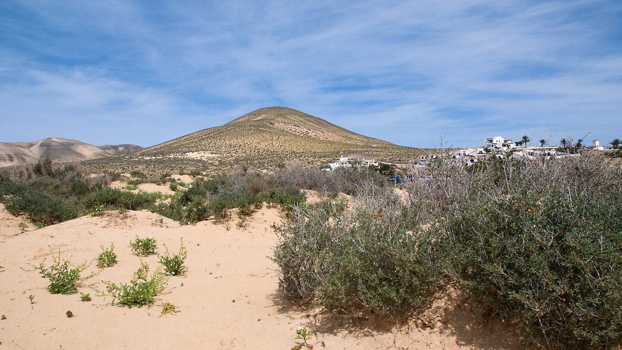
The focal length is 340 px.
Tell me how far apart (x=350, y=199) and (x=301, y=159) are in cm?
2782

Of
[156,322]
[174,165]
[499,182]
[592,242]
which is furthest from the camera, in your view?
[174,165]

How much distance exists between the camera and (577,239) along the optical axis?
2738 mm

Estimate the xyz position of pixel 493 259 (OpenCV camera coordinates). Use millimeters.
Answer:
(1599, 734, 3002)

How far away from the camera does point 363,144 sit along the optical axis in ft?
217

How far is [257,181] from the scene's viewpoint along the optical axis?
516 inches

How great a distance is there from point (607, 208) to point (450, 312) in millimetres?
1813

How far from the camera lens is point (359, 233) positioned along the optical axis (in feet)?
13.1

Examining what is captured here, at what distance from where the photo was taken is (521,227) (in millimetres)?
3119

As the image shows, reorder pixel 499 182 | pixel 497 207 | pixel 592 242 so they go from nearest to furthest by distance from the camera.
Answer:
1. pixel 592 242
2. pixel 497 207
3. pixel 499 182

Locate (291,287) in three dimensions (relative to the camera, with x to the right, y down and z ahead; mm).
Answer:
(-263, 1511, 4594)

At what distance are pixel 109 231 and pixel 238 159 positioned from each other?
113 feet

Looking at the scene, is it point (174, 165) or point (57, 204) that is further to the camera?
point (174, 165)

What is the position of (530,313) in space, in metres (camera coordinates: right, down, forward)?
(1.73, 1.09, 2.71)

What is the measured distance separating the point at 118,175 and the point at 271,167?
13735 mm

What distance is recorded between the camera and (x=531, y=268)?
2.72 meters

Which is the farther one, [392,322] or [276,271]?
[276,271]

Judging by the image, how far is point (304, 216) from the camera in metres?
5.34

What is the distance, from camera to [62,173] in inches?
615

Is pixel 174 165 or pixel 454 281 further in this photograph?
pixel 174 165

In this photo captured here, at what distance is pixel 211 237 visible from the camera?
841 cm

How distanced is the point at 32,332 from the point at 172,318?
1.40m

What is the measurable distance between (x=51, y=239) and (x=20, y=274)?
173cm
